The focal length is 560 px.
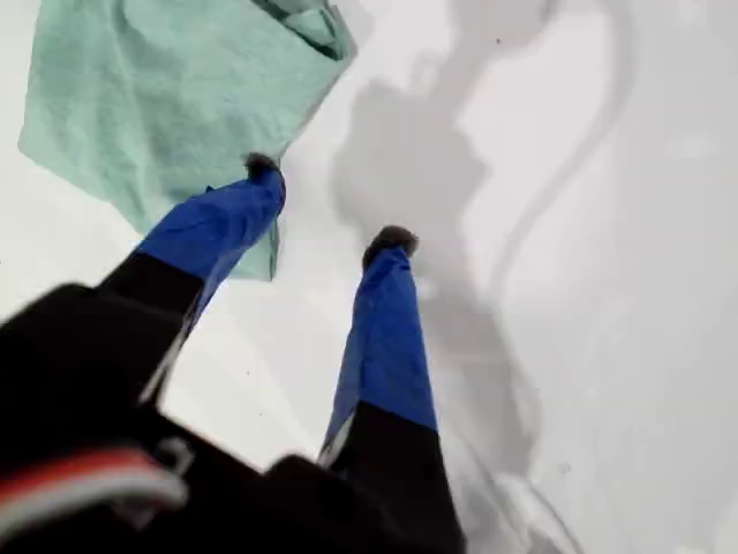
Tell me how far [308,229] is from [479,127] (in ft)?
0.36

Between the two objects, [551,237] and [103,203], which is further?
[103,203]

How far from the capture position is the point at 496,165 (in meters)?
0.27

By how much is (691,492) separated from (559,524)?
0.07 m

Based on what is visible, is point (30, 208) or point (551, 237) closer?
point (551, 237)

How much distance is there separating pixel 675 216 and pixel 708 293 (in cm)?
3.9

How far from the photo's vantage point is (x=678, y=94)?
240 millimetres

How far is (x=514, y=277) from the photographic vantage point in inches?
11.32

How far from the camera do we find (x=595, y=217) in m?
0.27

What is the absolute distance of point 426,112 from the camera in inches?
10.98

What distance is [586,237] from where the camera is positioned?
0.27 m

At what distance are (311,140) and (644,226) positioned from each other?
0.560 feet

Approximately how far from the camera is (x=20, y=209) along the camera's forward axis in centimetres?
40.4

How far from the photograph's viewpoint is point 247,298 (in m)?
0.35

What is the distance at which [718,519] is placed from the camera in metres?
0.29

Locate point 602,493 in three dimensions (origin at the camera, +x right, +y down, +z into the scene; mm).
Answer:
(127, 116, 306)

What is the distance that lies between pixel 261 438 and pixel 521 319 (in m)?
0.19

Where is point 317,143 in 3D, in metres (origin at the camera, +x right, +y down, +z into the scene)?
(-0.026, -0.072, 0.305)

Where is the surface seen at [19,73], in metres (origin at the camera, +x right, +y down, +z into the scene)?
(-0.219, -0.129, 0.360)

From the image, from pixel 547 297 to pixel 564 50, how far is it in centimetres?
11.5

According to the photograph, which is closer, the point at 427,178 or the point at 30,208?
the point at 427,178
